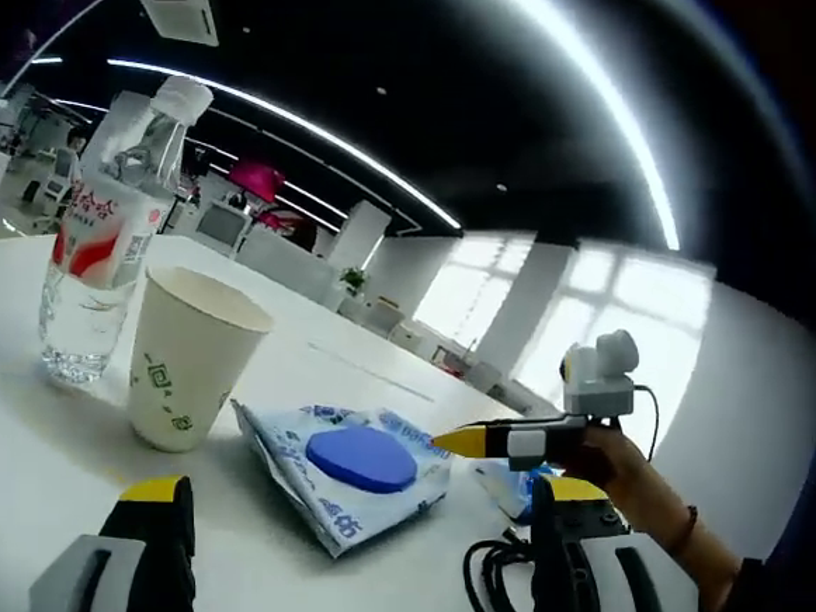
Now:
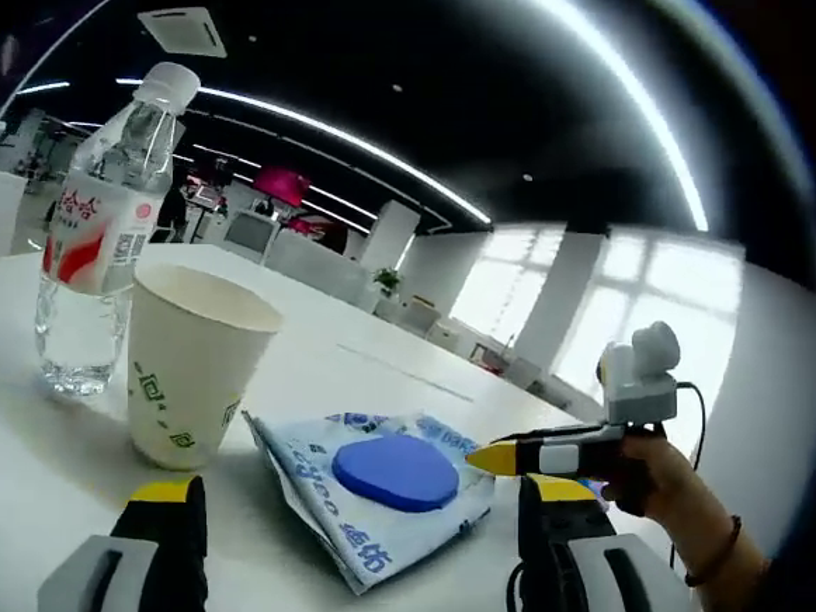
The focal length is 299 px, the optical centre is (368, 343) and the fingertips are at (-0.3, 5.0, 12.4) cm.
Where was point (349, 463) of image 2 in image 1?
[320, 449]
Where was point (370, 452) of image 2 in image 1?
[338, 441]
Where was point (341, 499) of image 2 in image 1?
[317, 478]
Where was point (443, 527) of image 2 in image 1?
[404, 505]
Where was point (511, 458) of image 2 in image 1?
[481, 441]
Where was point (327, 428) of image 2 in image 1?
[300, 418]
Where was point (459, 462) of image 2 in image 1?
[418, 453]
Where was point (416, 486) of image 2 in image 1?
[380, 471]
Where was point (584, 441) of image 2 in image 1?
[550, 428]
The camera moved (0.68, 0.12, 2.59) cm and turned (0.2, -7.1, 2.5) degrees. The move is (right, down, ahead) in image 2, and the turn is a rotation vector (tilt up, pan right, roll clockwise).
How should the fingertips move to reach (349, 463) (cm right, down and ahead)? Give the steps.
Match in image 1: (320, 449)
Lens distortion: too large to triangulate
Depth ≈ 16.8 cm
Right of the camera ≈ -1.2 cm
Down from the camera ≈ 7.2 cm
Offset = (right, down, depth) - fingertips = (-1.2, 7.2, 16.8) - (-0.3, 5.0, 12.4) = (-0.9, 2.2, 4.4) cm
Is that point where the fingertips would close? no
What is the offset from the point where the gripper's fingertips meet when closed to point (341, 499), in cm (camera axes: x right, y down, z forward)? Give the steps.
Match in image 1: (317, 478)
Lens distortion: too large to triangulate
Depth ≈ 12.9 cm
Right of the camera ≈ -1.3 cm
Down from the camera ≈ 7.5 cm
Offset = (right, down, depth) - fingertips = (-1.3, 7.5, 12.9) - (-0.3, 5.0, 12.4) = (-1.0, 2.5, 0.5) cm
Is that point where the fingertips would close? no
